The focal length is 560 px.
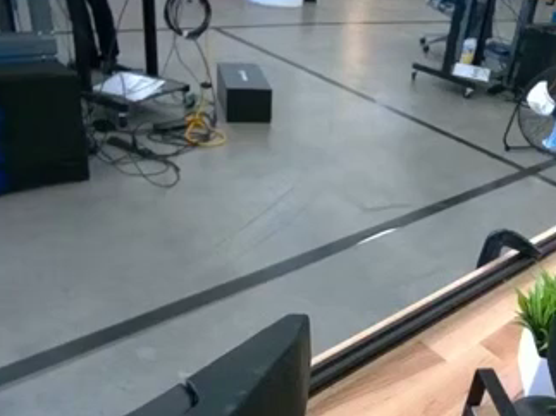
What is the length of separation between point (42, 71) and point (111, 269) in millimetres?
954

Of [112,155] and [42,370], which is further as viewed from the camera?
[112,155]

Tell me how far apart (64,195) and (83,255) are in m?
0.514

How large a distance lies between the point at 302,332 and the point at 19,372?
6.280 ft

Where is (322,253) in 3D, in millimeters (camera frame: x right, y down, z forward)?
(205, 201, 2448)

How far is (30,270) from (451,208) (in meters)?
1.936

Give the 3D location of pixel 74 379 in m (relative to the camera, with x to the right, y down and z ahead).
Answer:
(-0.592, 0.514, 1.765)

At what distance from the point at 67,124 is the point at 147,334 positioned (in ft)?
4.068

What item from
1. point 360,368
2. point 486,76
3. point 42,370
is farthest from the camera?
point 486,76

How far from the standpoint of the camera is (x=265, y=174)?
3084 mm

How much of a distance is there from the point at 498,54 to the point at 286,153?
8.232ft

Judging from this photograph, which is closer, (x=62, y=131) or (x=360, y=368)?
(x=360, y=368)

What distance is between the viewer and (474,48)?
4594 millimetres

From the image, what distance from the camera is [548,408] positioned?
0.332 m

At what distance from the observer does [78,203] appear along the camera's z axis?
2.700 metres

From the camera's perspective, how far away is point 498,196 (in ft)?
9.843

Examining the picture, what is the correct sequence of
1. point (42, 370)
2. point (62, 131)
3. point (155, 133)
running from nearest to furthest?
point (42, 370)
point (62, 131)
point (155, 133)

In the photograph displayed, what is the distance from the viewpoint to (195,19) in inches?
172.59

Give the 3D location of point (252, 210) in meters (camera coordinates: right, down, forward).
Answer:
(-0.108, 0.016, 2.739)

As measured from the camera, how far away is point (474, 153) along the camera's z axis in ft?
11.441

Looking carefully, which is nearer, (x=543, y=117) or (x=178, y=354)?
(x=178, y=354)

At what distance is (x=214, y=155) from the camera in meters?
3.258

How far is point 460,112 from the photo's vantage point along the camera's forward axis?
13.675 feet
